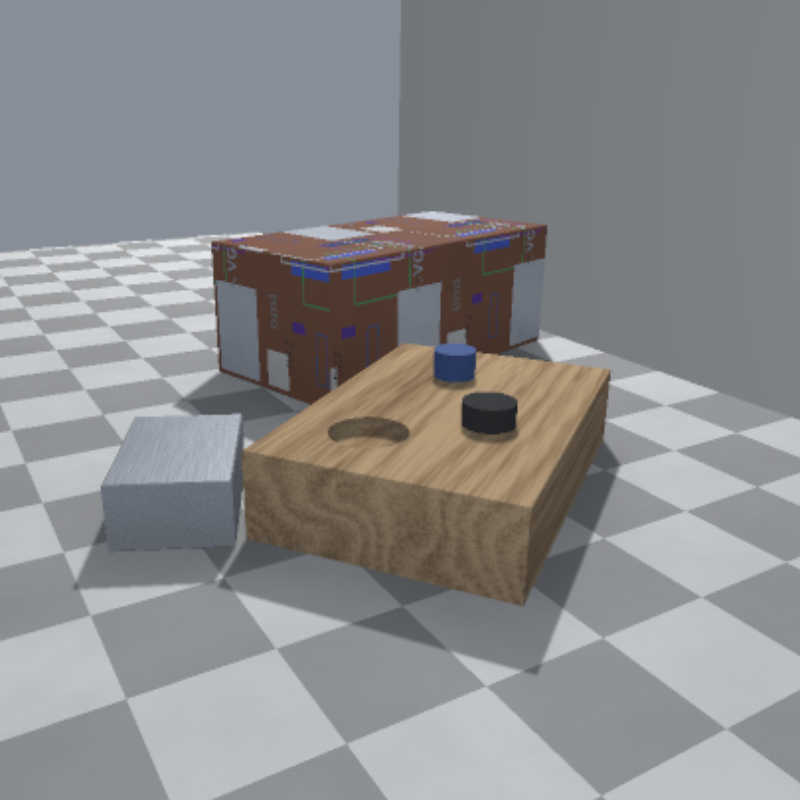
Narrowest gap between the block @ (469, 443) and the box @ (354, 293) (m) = 0.026
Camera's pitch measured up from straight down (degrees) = 70
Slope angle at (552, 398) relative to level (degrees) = 0
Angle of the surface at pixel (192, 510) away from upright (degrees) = 0
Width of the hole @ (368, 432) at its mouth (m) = 0.039
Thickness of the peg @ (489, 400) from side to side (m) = 0.027
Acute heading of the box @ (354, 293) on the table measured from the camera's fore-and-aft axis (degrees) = 42
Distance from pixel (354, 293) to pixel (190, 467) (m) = 0.192
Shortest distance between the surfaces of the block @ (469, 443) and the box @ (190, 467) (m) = 0.004
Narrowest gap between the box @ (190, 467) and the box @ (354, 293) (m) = 0.098
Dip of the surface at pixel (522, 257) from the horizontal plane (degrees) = 90
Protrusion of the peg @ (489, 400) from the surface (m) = 0.012
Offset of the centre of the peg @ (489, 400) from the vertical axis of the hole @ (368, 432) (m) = 0.059
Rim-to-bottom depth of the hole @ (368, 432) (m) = 0.008
